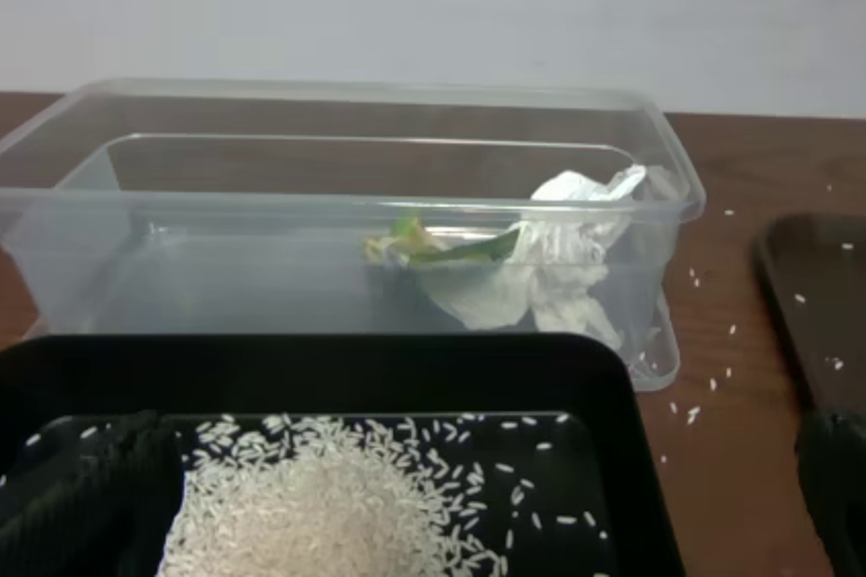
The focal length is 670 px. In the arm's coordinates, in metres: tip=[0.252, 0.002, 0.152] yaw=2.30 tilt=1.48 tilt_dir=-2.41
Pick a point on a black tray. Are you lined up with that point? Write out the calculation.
Black tray: pixel (60, 383)
Where the gripper would land if it went straight down: below the image
Offset right in the image ≈ -0.182 m
Offset up in the image ≈ 0.143 m
Image right, in the arm's axes = (cos(yaw), sin(yaw)) = (cos(2.30), sin(2.30)) = (-0.666, 0.746)
Image up, in the arm's axes = (-sin(yaw), cos(yaw)) = (-0.746, -0.666)
Move = offset right × image right + offset up × image up = -0.182 × (-0.666, 0.746) + 0.143 × (-0.746, -0.666) = (0.015, -0.231) m
Goal = tip + move = (0.252, 0.002) + (0.015, -0.231) = (0.267, -0.229) m
Distance to move = √(0.015² + (-0.231)²) = 0.231 m
Lined up (within 0.02 m)? 0.231 ≥ 0.02, so no
